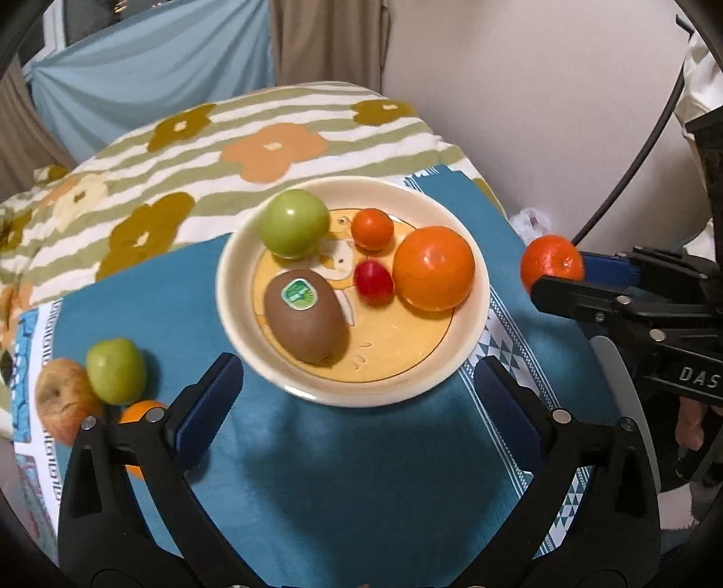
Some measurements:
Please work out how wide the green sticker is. Around 2.1 centimeters.
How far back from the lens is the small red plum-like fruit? Around 18.8 centimeters.
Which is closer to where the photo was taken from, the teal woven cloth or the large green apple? The teal woven cloth.
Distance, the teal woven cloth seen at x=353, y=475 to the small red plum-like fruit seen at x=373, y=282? Around 13.1 centimeters.
